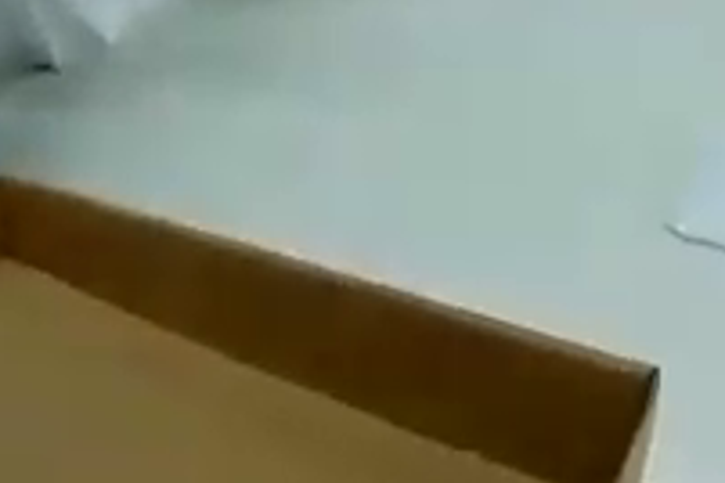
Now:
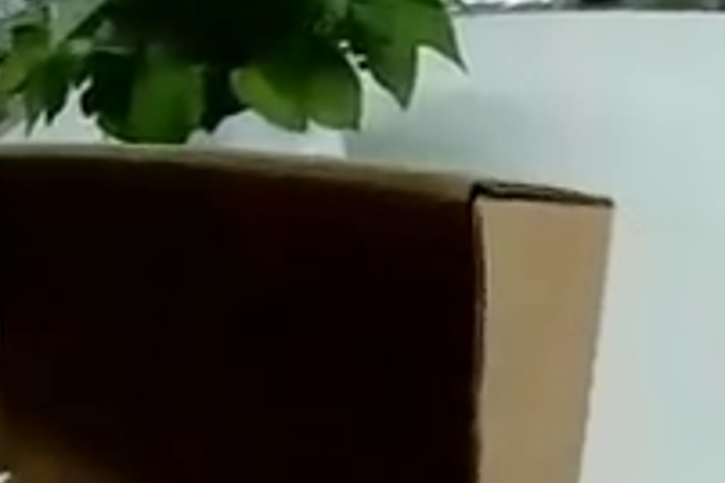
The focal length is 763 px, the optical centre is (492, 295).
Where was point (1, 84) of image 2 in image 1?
out of view
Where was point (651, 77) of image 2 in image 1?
out of view
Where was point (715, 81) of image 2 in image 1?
out of view
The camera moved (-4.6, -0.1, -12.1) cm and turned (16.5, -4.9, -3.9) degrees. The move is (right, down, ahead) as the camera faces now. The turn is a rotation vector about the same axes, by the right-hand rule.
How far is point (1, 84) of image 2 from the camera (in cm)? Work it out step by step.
In image 1: out of view, so can't triangulate
Estimated depth ≈ 49.6 cm
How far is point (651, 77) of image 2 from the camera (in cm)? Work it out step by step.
In image 1: out of view, so can't triangulate
Estimated depth ≈ 74.0 cm
